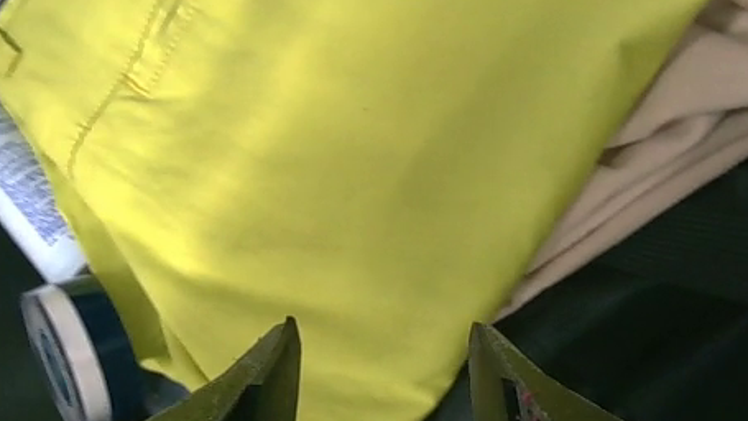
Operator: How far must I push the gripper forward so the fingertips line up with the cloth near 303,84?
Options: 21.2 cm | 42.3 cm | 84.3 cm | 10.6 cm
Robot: 10.6 cm
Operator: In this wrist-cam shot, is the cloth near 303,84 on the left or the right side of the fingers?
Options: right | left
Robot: left
